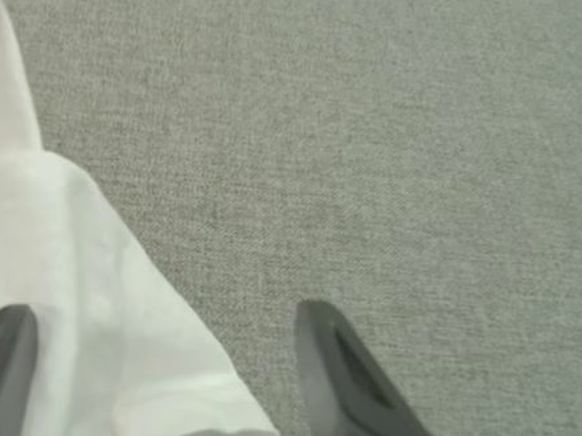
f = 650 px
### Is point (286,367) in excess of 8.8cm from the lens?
Yes.

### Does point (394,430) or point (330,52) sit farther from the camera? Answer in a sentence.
When point (394,430) and point (330,52) are compared by camera distance, the farther is point (330,52).

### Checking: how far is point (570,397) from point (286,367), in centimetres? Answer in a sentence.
The 3D distance between point (570,397) and point (286,367) comes to 6.5cm.

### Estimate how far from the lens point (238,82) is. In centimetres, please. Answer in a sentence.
In camera coordinates, point (238,82) has a depth of 19.3cm.

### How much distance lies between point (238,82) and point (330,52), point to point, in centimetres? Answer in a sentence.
The actual distance between point (238,82) and point (330,52) is close to 3.7cm.

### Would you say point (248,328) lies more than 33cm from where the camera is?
No.

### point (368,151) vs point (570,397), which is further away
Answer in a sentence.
When point (368,151) and point (570,397) are compared by camera distance, the farther is point (368,151).

